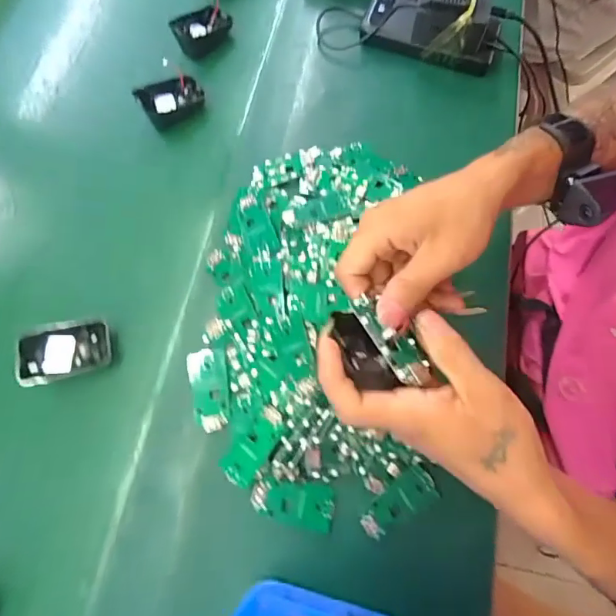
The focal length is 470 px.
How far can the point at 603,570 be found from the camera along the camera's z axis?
0.279 m

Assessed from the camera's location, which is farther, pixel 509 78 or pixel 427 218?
pixel 509 78

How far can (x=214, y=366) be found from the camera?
0.434 metres

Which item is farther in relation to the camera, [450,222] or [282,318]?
[282,318]

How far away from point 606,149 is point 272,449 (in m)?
0.358

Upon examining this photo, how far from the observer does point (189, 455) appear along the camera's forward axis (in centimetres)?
43.3

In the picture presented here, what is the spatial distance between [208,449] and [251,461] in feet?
0.143

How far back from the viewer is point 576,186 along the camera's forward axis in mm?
308

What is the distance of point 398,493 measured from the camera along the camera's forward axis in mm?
403

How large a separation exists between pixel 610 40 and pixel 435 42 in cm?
52.2

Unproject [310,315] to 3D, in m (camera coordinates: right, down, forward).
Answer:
(0.004, 0.004, 0.408)

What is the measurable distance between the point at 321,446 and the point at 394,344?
14.0 cm

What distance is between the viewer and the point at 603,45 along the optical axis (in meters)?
0.737

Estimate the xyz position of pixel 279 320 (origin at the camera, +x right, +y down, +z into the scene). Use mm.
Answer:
(-23, 8, 412)

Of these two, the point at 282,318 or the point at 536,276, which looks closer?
the point at 282,318

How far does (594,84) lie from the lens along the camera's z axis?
77.7 cm

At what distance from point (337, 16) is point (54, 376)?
48.4 cm

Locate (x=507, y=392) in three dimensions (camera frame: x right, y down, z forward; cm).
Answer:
(11.6, 4.7, 27.2)

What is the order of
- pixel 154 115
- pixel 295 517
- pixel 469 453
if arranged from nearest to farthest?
1. pixel 469 453
2. pixel 295 517
3. pixel 154 115

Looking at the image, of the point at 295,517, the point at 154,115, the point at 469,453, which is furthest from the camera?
the point at 154,115

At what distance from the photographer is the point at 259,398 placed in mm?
420

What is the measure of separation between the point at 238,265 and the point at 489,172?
9.66 inches

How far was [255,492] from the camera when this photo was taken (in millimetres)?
410
